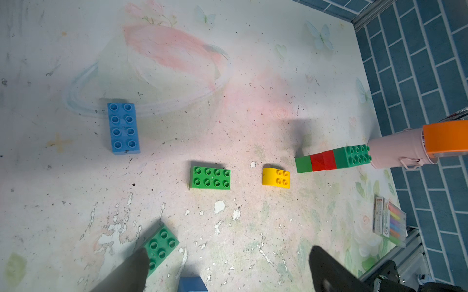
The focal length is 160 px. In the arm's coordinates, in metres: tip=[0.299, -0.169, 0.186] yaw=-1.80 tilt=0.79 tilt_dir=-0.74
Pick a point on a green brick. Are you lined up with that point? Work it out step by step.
Green brick: pixel (213, 178)
Going straight down, the gripper lands at: (178, 213)
Error right in the picture ≈ 0.047 m
Error up in the picture ≈ 0.048 m
Picture right, in the arm's axes = (cos(yaw), sin(yaw)) = (cos(-1.80), sin(-1.80)) = (-0.227, -0.974)
Picture up, in the arm's axes = (-sin(yaw), cos(yaw)) = (0.974, -0.227)
Move = error right × picture right + error up × picture up = 0.047 × (-0.227, -0.974) + 0.048 × (0.974, -0.227) = (0.036, -0.057) m
Target = tip + move = (0.299, -0.169) + (0.036, -0.057) = (0.335, -0.226) m
Length of the move = √(0.036² + (-0.057)²) = 0.067 m
Lined up (within 0.02 m)? 0.067 ≥ 0.02, so no
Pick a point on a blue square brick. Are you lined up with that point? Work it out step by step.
Blue square brick: pixel (122, 114)
Going straight down, the gripper lands at: (178, 213)
Error right in the picture ≈ -0.083 m
Error up in the picture ≈ 0.126 m
Picture right, in the arm's axes = (cos(yaw), sin(yaw)) = (cos(-1.80), sin(-1.80)) = (-0.227, -0.974)
Picture up, in the arm's axes = (-sin(yaw), cos(yaw)) = (0.974, -0.227)
Move = error right × picture right + error up × picture up = -0.083 × (-0.227, -0.974) + 0.126 × (0.974, -0.227) = (0.142, 0.052) m
Target = tip + move = (0.299, -0.169) + (0.142, 0.052) = (0.441, -0.117) m
Length of the move = √(0.142² + 0.052²) = 0.151 m
Lined up (within 0.02 m)? 0.151 ≥ 0.02, so no
